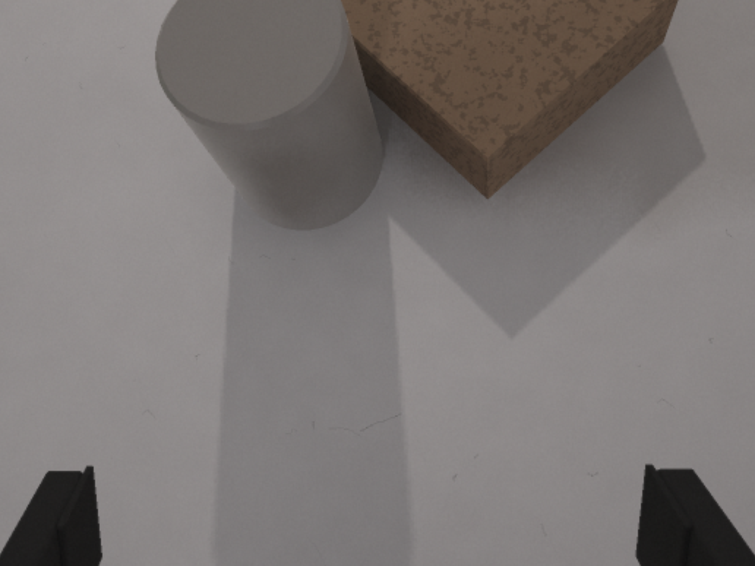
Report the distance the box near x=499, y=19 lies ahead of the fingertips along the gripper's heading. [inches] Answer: 5.4 inches
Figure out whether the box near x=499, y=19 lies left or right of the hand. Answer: right
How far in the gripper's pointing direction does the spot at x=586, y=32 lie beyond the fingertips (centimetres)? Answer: 12.8 centimetres
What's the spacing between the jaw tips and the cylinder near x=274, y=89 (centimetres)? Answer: 10.7 centimetres
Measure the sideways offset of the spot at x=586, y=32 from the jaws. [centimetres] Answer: right 7.1 centimetres
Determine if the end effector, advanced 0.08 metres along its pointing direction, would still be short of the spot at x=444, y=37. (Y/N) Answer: Y
